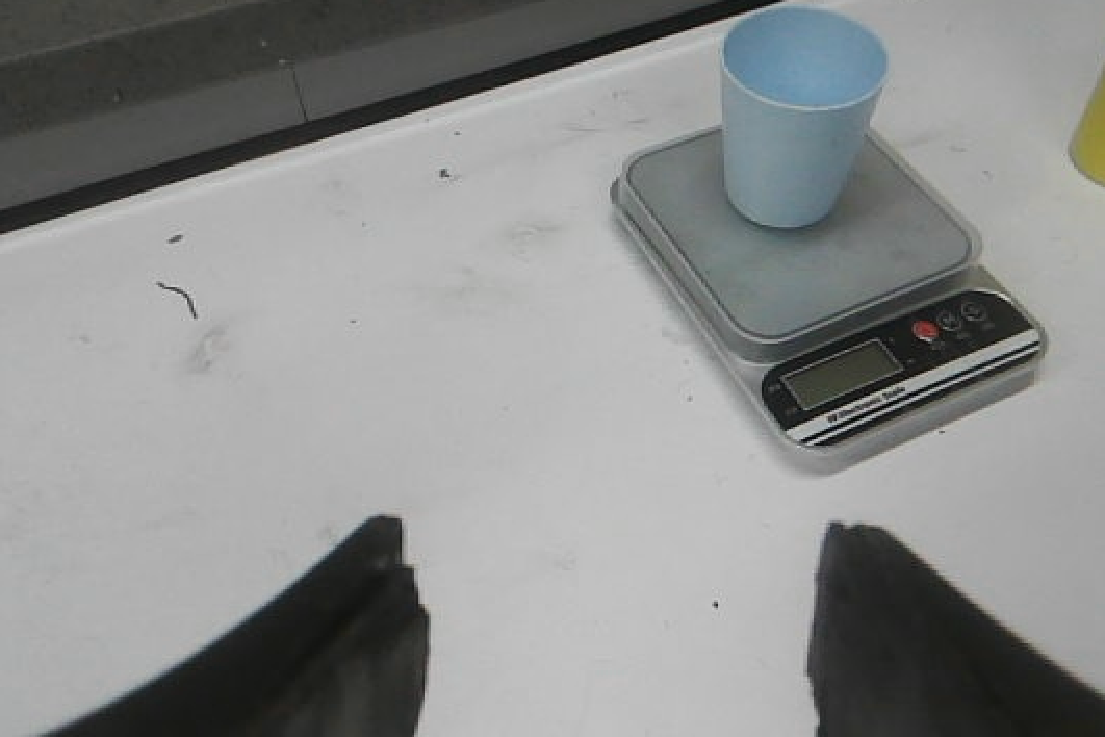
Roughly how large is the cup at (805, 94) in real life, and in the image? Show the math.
Actual span ≈ 10.1 cm
Edges: (805, 7), (805, 225)
Span in the image = 225 − 7 = 218 px
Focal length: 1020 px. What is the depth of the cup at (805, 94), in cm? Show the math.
Depth = focal length × actual span ÷ span in the image = 1020 × 10.1 ÷ 218 = 47.3 cm
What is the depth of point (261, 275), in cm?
52.9
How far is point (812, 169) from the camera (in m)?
0.46
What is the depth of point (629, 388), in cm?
48.7
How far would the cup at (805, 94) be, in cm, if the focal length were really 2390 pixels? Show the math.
Depth = focal length × actual span ÷ span in the image = 2390 × 10.1 ÷ 218 = 110.7 cm
